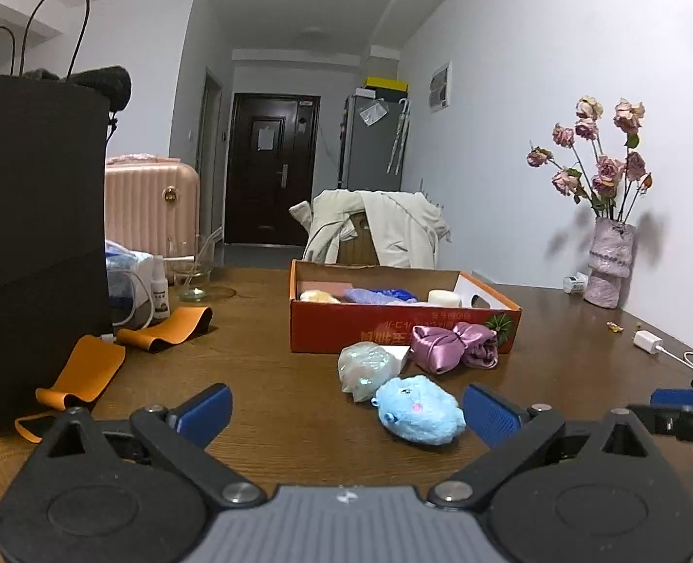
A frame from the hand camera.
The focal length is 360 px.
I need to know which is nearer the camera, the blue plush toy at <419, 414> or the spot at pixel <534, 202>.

blue plush toy at <419, 414>

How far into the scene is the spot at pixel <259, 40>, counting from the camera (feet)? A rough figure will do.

12

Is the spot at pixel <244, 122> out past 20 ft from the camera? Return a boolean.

false

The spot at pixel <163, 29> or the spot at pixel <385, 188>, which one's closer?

spot at pixel <163, 29>

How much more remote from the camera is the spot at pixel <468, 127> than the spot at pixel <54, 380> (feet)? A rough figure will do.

5

